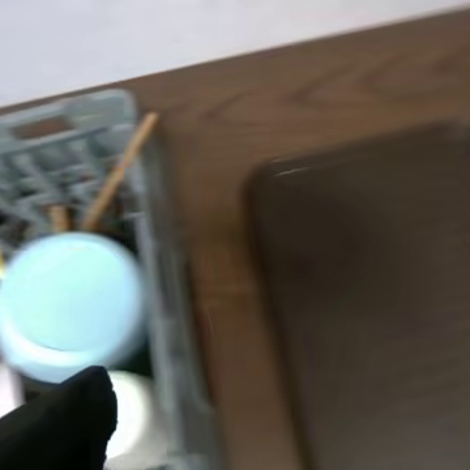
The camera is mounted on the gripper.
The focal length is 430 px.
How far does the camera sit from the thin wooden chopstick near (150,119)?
About 384 millimeters from the camera.
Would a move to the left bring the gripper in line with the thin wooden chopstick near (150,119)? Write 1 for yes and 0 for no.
1
